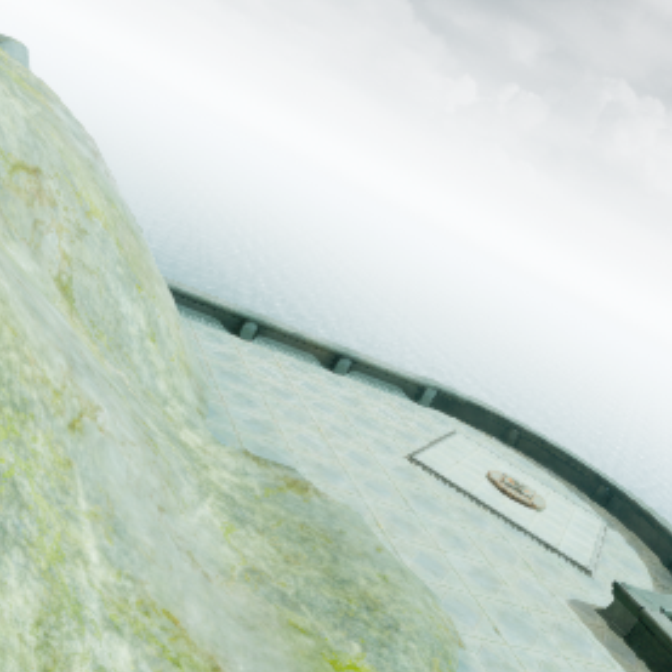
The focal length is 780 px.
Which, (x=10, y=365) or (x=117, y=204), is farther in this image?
(x=117, y=204)

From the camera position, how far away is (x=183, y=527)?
36.5 ft

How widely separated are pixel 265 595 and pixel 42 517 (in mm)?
4198

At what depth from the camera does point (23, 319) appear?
9.80 m

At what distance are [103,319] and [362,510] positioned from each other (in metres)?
7.02

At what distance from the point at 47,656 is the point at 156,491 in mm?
4208

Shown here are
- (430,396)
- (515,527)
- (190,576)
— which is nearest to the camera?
(190,576)

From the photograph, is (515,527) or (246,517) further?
(515,527)

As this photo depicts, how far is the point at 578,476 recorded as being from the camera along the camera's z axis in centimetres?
2843

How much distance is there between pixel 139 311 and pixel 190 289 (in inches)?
301

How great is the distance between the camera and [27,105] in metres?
17.1

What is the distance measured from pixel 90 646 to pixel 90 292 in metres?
9.15

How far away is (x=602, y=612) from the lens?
719 inches

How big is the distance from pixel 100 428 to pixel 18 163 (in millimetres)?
6299

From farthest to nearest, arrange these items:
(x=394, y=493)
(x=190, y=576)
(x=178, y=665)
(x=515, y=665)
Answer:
1. (x=394, y=493)
2. (x=515, y=665)
3. (x=190, y=576)
4. (x=178, y=665)

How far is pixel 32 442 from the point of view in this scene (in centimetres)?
870

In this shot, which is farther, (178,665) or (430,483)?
(430,483)

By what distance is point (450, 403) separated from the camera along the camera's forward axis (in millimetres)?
29283

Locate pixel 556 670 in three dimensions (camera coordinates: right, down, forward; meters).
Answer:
(4.10, 6.36, 14.64)

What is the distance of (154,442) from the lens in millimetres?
12184

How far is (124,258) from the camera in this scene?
56.9 ft

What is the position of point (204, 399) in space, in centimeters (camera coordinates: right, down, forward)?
(-326, 158, 1862)

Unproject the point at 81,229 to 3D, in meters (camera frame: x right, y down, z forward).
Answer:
(-5.29, -2.15, 15.74)
